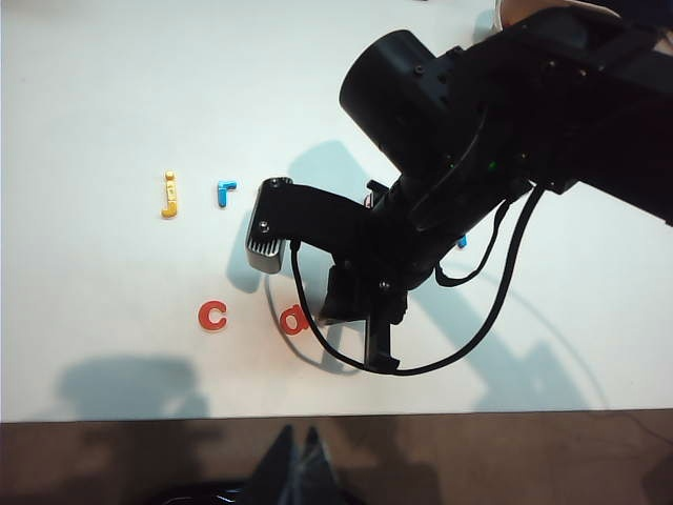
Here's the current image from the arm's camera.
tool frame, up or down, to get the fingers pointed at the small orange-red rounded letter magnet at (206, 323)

down

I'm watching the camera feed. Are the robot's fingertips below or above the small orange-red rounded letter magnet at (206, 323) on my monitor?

below

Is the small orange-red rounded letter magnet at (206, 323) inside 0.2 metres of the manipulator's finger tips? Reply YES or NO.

NO

